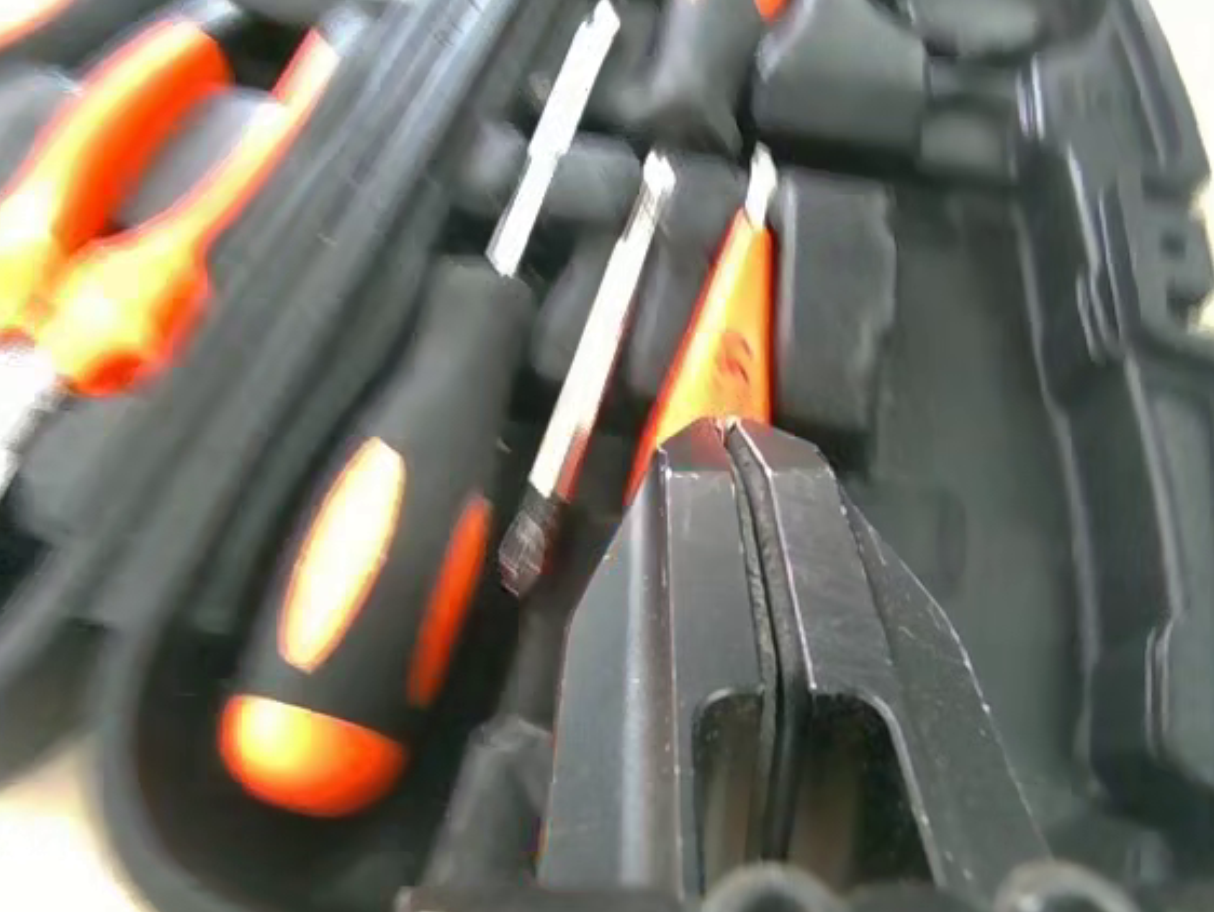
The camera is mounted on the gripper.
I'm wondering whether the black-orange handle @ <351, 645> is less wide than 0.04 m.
yes
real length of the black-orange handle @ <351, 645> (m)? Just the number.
0.08
